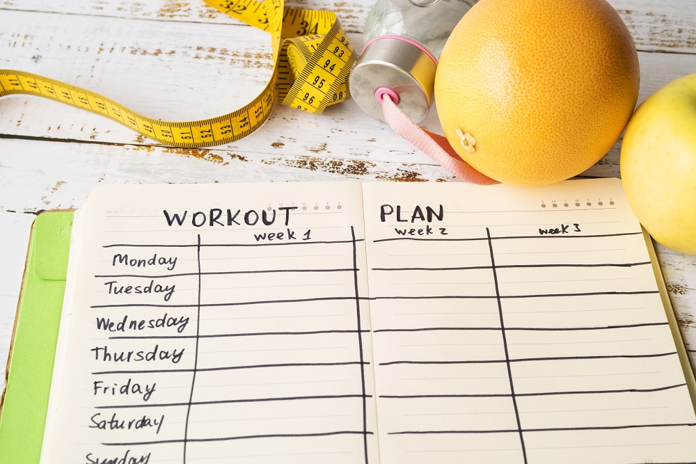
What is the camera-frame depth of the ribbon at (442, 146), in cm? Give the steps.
Edges: (381, 96), (498, 183)
Real span across the line of sight: about 6.9 cm
Span in the image = sqrt((498 - 381)^2 + (183 - 96)^2) = 146 px
Focal length: about 1060 px
Depth = focal length * real span / span in the image = 1060 * 6.9 / 146 = 50.1 cm
